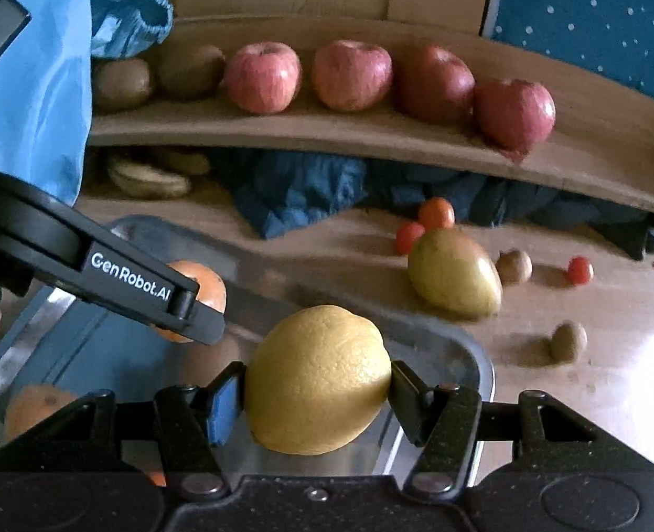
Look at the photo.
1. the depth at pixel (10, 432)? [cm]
14.3 cm.
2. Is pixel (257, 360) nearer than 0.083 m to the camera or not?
No.
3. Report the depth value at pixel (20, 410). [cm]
14.6 cm.
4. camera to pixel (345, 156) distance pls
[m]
0.299 m.
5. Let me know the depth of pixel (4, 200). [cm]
7.5 cm.
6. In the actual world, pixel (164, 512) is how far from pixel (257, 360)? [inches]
3.3 in.
